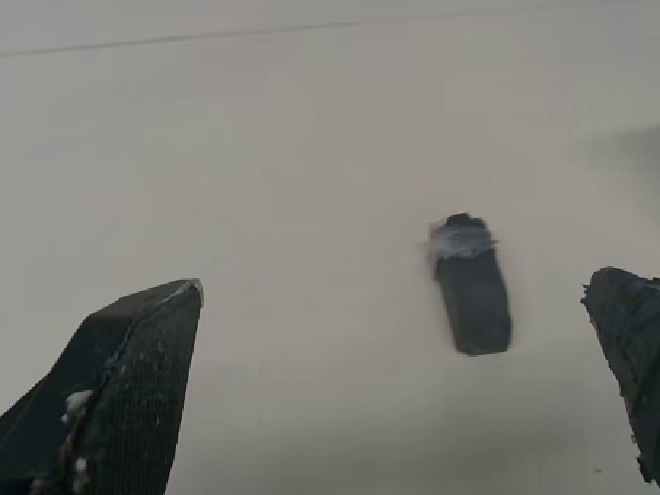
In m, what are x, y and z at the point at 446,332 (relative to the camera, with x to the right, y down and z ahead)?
(0.033, 0.025, 0.164)

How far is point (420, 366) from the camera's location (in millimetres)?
156

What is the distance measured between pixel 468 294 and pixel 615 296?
6.5 cm

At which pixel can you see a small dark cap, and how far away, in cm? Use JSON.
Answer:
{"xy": [472, 284], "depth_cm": 15.5}

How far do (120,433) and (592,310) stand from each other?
0.078 metres

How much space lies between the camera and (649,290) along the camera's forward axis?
83 mm

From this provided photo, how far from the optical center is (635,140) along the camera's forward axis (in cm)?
20.7

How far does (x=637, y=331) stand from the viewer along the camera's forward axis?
8.4cm

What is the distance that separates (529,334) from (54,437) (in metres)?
0.133

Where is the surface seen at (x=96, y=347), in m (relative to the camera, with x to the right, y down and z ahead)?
(-0.028, 0.012, 0.071)

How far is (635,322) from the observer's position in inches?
3.31

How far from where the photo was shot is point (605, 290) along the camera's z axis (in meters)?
0.094

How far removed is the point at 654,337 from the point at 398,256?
0.106m

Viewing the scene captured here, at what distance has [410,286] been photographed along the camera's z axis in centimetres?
17.6

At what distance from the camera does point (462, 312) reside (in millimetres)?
153
